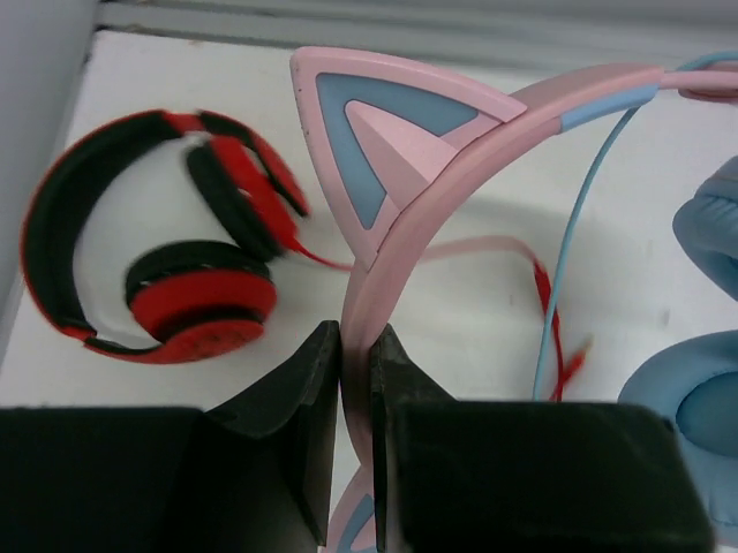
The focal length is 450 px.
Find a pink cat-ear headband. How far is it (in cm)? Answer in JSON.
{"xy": [406, 135], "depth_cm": 10.6}
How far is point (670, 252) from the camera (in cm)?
29.4
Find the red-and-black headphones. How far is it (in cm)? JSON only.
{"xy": [201, 294], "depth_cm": 24.9}
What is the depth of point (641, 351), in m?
0.29
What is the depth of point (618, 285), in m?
0.30
